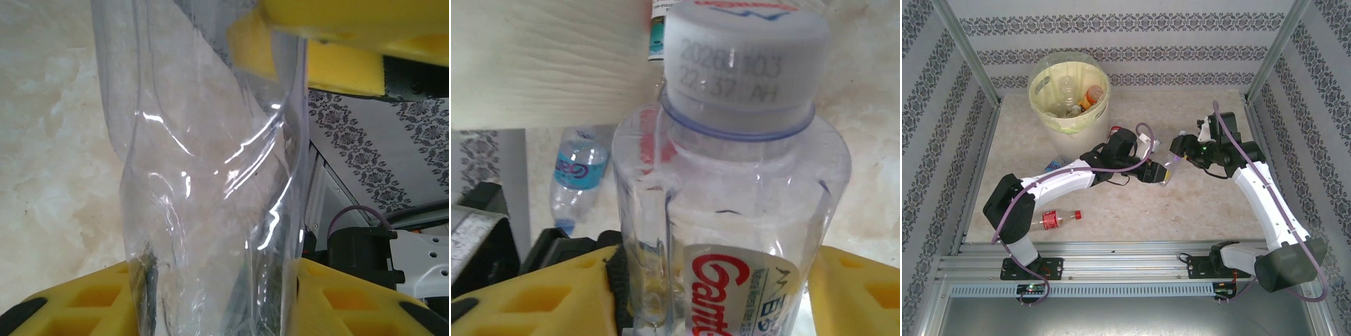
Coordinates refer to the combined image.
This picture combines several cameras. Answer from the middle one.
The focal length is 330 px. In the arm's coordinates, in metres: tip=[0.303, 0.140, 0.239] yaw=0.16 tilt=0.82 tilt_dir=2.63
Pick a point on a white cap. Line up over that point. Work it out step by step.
White cap: at (741, 54)
Where the gripper would land: (893, 187)
Gap right in the image ≈ 0.021 m (measured in the arm's xy plane; from this camera angle, the point appears left of the landing spot)
Gap up in the image ≈ 0.052 m
Image right, in the arm's axes = (cos(yaw), sin(yaw)) = (cos(0.16), sin(0.16)) = (0.987, 0.159)
Image up, in the arm's axes = (-sin(yaw), cos(yaw)) = (-0.159, 0.987)
Move = gap right · image right + gap up · image up = 0.021 · (0.987, 0.159) + 0.052 · (-0.159, 0.987) = (0.012, 0.055) m
Target = tip + move = (0.303, 0.140) + (0.012, 0.055) = (0.315, 0.195) m
Distance to move = √(0.012² + 0.055²) = 0.056 m
Already lined up (within 0.02 m)? 0.056 ≥ 0.02, so no
